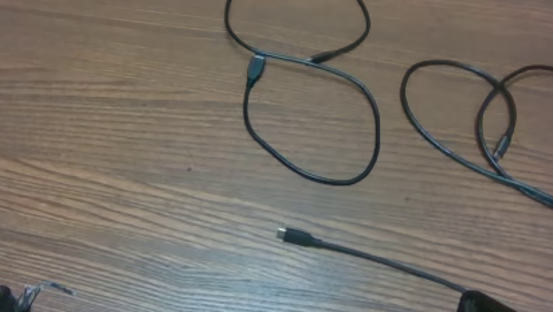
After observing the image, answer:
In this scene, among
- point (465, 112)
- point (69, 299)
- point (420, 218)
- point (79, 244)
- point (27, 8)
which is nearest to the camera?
point (69, 299)

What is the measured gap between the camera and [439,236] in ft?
1.367

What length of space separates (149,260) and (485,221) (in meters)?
0.316

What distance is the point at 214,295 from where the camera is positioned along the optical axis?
0.370m

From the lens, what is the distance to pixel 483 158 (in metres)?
0.467

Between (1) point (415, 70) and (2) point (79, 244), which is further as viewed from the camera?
(1) point (415, 70)

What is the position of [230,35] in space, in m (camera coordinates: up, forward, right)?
(0.149, 0.536, -0.058)

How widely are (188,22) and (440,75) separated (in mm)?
315

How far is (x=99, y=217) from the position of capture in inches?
15.68

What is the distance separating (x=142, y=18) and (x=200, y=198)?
0.270m

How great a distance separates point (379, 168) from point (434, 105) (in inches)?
4.42

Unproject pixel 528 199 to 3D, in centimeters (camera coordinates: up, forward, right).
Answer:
(-4.3, 44.5, 24.6)

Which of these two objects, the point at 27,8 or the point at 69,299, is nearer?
the point at 69,299

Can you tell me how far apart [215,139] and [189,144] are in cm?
2.7

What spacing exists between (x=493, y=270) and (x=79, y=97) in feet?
1.478

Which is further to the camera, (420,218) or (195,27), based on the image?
(195,27)

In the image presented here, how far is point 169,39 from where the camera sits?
1.728ft

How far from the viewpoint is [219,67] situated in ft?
1.666

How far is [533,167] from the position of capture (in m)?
0.466

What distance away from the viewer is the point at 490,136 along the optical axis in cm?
48.3

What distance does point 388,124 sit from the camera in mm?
482

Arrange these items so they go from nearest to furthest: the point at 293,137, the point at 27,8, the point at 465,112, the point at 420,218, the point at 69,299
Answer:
the point at 69,299, the point at 420,218, the point at 293,137, the point at 465,112, the point at 27,8

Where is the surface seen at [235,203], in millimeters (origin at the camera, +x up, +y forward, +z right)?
(-46, 417, -40)
